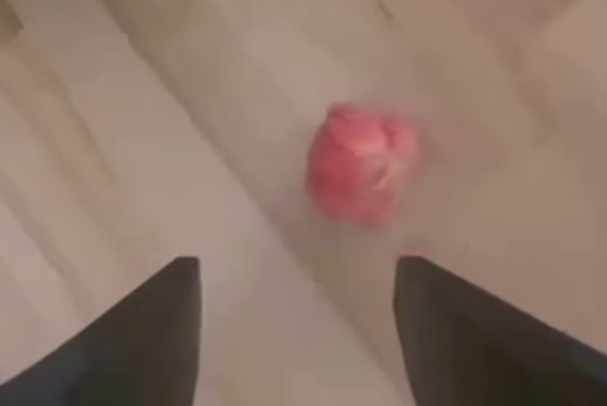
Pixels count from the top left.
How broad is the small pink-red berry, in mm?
24
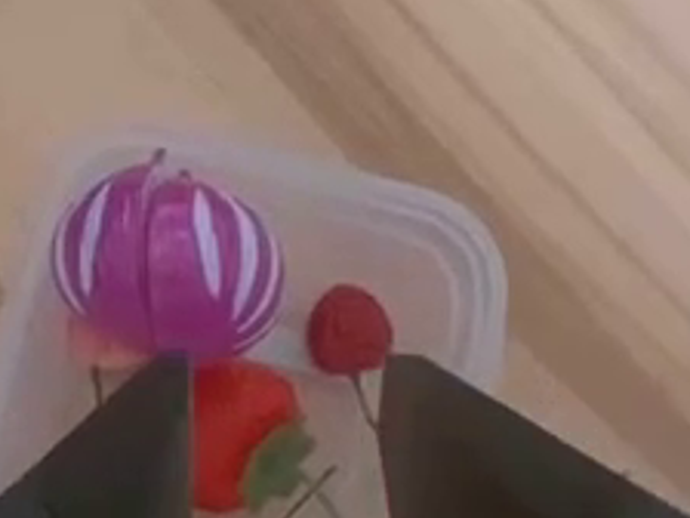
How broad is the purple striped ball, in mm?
54
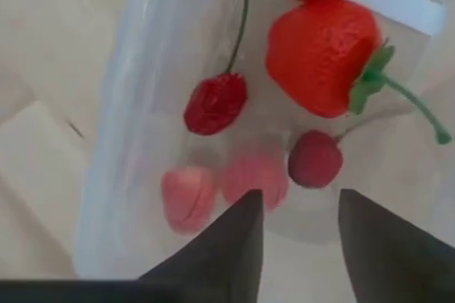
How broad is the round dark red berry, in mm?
22
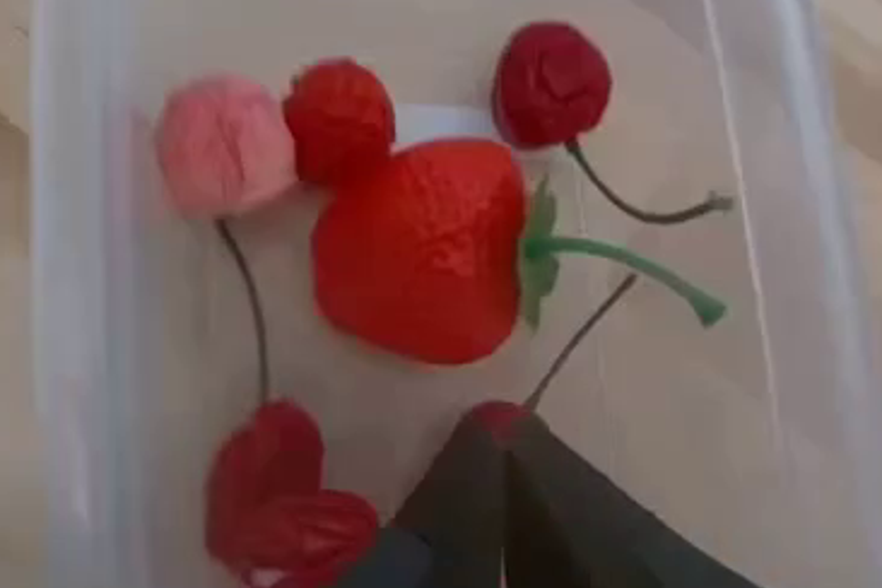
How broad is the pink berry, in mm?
24
